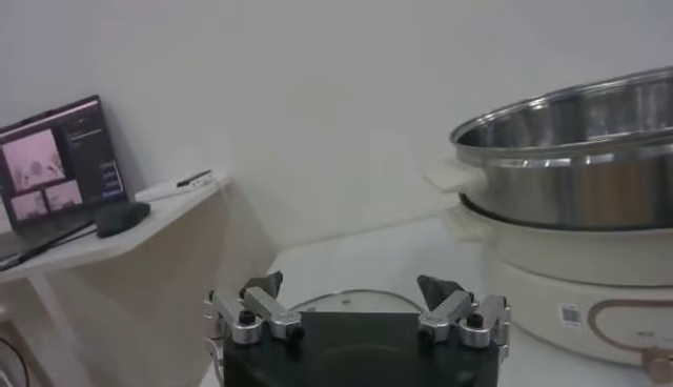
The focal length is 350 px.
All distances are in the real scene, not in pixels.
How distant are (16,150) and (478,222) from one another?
1059 millimetres

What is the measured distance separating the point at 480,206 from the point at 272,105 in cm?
50.4

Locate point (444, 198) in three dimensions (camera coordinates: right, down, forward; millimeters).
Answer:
(225, 7, 732)

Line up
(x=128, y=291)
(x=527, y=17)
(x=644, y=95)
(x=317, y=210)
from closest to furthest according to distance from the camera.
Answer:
(x=644, y=95), (x=527, y=17), (x=317, y=210), (x=128, y=291)

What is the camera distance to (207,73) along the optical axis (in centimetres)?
73.3

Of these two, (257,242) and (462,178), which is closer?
(462,178)

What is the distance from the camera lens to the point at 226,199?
2.657ft

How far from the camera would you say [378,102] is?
2.289ft

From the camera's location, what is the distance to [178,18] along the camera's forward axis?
2.329ft

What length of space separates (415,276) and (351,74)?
406 millimetres

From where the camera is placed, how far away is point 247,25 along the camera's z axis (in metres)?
0.693

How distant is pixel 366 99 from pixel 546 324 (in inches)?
19.73

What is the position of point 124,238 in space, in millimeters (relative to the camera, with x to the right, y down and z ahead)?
(-318, 64, 512)

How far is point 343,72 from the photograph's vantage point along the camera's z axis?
69.0 centimetres

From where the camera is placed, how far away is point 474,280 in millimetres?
504

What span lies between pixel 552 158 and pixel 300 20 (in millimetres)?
562

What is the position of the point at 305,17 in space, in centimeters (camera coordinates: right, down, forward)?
(-6.4, -34.6, 67.2)

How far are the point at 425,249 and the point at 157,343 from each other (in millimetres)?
827

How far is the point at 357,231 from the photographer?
779 millimetres

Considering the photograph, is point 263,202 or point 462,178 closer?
point 462,178

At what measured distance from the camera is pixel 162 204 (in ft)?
2.225

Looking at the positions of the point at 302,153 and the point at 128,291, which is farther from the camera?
the point at 128,291

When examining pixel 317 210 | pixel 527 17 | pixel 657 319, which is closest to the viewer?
pixel 657 319
